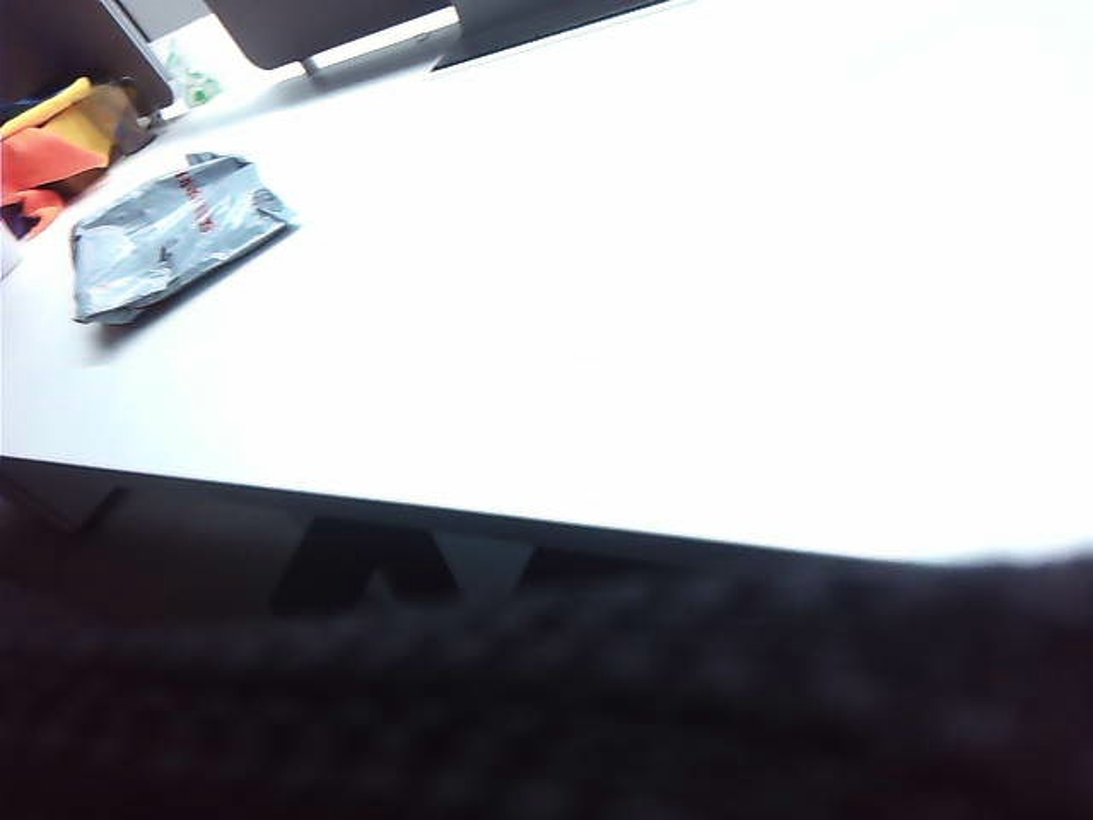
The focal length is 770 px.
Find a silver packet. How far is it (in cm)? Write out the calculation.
Position in the image: (169, 231)
Endpoints: (74, 292), (260, 180)
Size in pixels = √((260 − 74)² + (292 − 180)²) = 217 px
True size ≈ 20.6 cm
Depth = focal length × true size / size in pixels = 770 × 20.6 / 217 = 73.1 cm
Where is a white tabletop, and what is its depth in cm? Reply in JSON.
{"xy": [683, 257], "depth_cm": 46.1}
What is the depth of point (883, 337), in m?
0.355
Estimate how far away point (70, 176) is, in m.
1.231
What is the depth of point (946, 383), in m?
0.323
